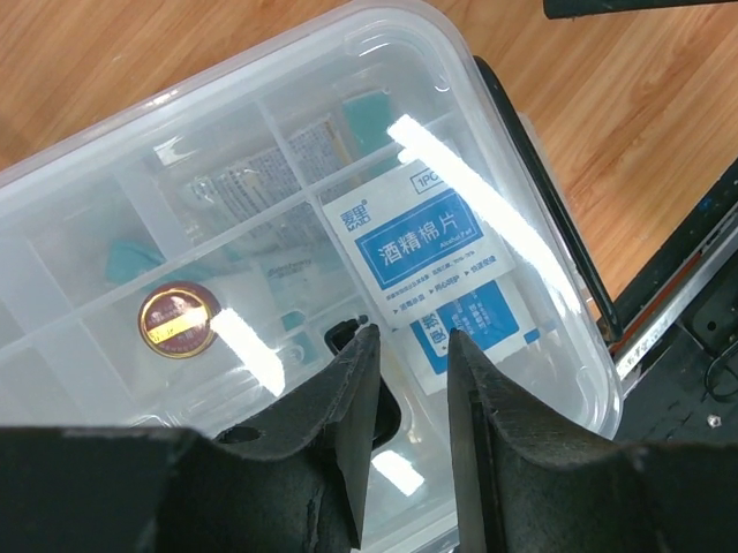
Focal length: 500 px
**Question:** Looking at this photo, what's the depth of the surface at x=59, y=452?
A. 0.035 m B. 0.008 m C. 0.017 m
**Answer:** A

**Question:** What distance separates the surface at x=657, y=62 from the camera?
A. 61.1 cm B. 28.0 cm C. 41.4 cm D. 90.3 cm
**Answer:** B

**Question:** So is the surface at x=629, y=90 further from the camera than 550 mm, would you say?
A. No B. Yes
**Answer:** A

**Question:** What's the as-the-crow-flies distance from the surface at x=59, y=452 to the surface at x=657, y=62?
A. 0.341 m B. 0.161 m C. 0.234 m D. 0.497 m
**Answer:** A

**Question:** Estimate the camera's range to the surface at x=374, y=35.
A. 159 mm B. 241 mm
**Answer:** A

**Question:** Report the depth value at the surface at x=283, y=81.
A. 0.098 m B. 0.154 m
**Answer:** B

